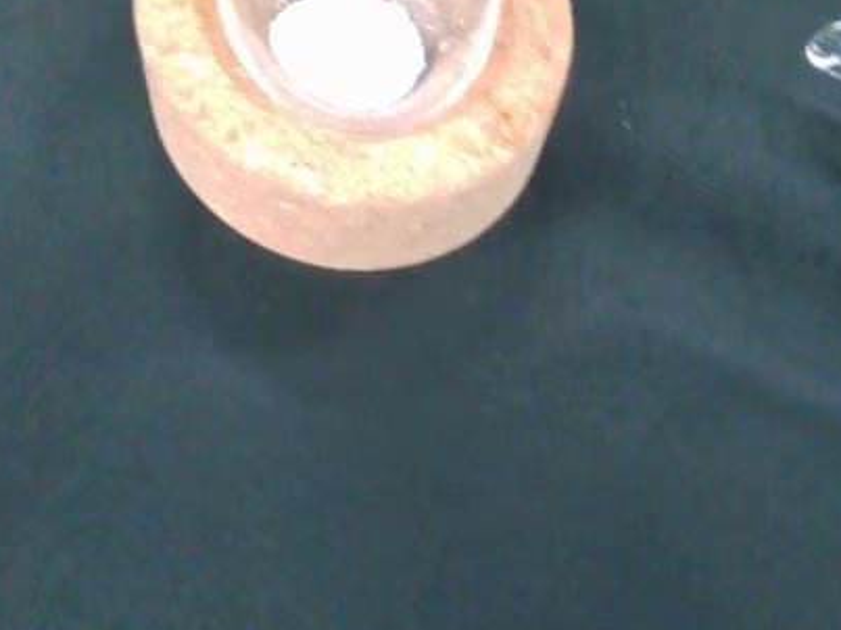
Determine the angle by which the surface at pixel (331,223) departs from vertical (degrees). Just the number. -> 1
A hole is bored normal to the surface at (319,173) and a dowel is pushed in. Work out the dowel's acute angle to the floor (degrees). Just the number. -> 82
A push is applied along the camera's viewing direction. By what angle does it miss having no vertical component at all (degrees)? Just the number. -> 67
